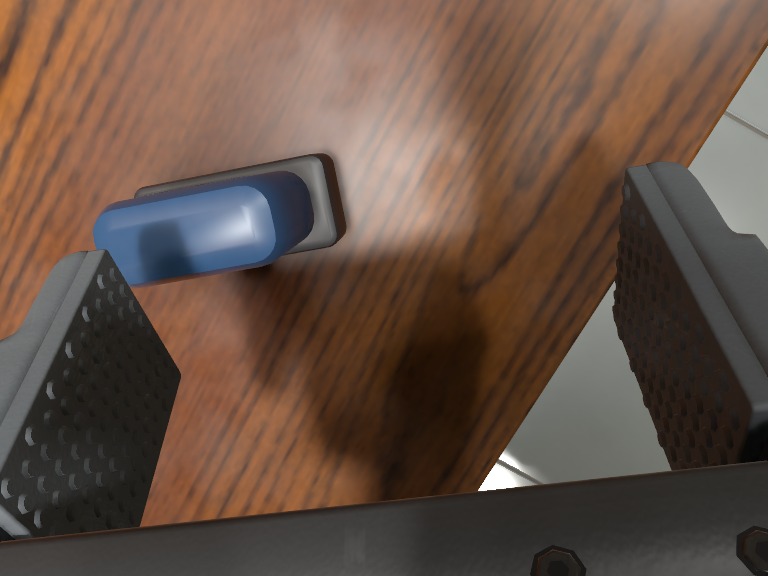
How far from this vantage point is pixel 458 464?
0.230 m

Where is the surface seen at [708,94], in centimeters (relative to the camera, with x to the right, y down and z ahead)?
(9.7, -5.8, 19.7)

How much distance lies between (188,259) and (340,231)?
5.5cm

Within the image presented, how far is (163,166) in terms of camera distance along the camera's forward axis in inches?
8.47

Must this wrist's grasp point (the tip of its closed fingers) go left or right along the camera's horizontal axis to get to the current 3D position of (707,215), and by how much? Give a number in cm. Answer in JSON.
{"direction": "right", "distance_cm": 5.1}

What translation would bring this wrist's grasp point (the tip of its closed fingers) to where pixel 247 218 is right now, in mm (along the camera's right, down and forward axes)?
(-30, -15, 22)

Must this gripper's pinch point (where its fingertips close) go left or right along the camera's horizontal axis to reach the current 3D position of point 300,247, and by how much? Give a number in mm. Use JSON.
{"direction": "left", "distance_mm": 23}

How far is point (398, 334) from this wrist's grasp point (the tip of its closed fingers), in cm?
9.1

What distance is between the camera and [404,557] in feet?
0.204

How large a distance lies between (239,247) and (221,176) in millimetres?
48

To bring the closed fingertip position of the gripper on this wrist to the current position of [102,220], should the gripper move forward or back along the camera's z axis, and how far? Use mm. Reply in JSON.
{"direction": "forward", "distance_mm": 26}

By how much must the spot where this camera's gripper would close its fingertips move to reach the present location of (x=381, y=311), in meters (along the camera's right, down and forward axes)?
(0.001, 0.009, 0.088)

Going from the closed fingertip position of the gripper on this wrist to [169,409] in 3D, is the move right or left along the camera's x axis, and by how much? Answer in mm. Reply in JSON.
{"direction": "left", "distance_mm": 44}

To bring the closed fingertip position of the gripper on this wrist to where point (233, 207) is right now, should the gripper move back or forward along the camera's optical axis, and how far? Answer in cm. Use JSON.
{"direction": "forward", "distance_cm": 2.2}

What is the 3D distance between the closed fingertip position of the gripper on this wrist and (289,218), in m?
0.042

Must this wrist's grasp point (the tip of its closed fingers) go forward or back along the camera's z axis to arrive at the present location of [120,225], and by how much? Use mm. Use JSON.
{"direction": "forward", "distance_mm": 25}

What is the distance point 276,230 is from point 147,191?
63 millimetres

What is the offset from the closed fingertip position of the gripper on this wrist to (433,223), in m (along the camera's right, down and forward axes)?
(0.018, -0.020, 0.081)

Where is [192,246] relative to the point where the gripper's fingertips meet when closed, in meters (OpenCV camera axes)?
(-0.043, -0.009, 0.024)

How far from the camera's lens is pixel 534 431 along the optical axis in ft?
3.345
